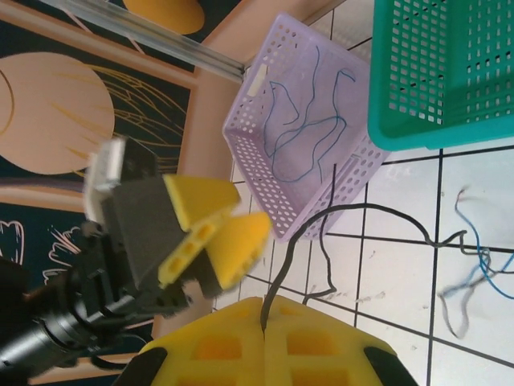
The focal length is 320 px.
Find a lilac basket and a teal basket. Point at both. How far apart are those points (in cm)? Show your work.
Lilac basket: pixel (297, 120), depth ~ 59.2 cm
Teal basket: pixel (443, 75), depth ~ 35.6 cm
Difference in the image plane ~ 13.6 cm
Depth difference = 59.2 - 35.6 = 23.6 cm
Total distance = sqrt(difference in the image plane**2 + depth difference**2) = sqrt(13.6**2 + 23.6**2) = 27.2 cm
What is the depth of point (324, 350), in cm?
7.1
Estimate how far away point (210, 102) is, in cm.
85.2
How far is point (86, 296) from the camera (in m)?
0.169
